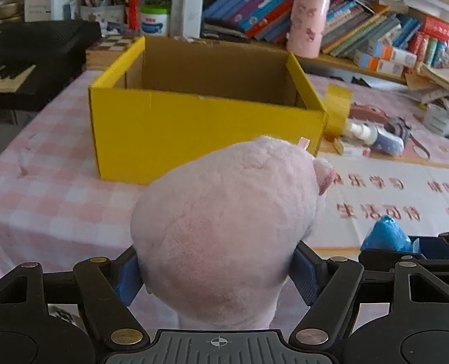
Need the camera-distance difference: the pink checked tablecloth @ (50, 190) minus the pink plush pig @ (228, 236). Measure in centimetres. Digits only.
=> 20.6
how far between the open yellow cardboard box @ (202, 113) and the blue bag @ (387, 238)
Measure in centimetres. Digits only.
=> 19.1
Who is nearer to the camera, the surface at (256, 266) or the blue bag @ (387, 238)?
=> surface at (256, 266)
Q: distance between the pink checked tablecloth @ (50, 190) and the pink plush pig @ (228, 236)? Measure in centimetres. Digits only.
=> 28.5
